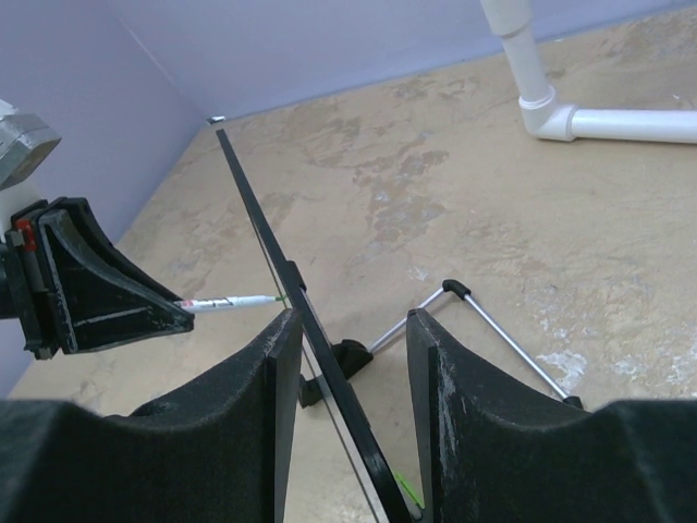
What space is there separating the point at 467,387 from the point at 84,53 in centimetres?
95.9

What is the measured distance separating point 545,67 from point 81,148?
739mm

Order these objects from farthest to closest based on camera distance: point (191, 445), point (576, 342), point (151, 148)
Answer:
point (151, 148) > point (576, 342) > point (191, 445)

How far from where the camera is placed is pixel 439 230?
0.47 metres

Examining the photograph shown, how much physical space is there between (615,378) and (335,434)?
21.5cm

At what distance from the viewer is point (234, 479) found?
6.6 cm

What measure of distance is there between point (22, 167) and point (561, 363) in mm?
374

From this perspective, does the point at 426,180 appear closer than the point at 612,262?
No

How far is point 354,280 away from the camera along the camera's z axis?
0.48 metres

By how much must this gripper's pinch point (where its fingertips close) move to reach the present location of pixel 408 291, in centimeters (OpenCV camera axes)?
(5.5, 0.0, 29.3)

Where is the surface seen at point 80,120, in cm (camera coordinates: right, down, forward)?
(-45.9, -24.1, 81.6)

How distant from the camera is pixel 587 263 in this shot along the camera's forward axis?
14.51 inches

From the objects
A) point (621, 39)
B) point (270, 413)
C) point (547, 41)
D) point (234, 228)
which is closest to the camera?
point (270, 413)

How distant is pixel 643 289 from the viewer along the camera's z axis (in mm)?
334

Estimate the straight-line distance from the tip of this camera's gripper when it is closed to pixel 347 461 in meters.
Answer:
0.25

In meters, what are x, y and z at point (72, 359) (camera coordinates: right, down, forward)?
(-0.396, 0.140, 0.680)

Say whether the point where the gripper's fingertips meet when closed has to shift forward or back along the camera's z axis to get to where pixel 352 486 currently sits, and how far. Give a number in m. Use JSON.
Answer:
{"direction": "forward", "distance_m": 0.207}

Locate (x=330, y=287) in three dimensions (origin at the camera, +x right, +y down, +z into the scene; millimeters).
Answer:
(-19, 27, 497)

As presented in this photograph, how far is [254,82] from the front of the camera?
2.871ft

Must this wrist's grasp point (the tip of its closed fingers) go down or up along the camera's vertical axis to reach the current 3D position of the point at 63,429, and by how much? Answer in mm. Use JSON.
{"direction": "up", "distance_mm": 16}

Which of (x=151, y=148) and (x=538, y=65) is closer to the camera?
(x=538, y=65)

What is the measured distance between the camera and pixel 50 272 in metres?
0.31

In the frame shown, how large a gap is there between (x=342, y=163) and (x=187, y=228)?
0.909 feet

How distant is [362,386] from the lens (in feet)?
1.33

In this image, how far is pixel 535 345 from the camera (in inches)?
13.76

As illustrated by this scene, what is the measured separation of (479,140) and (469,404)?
0.49 m

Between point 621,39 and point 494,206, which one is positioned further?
point 621,39
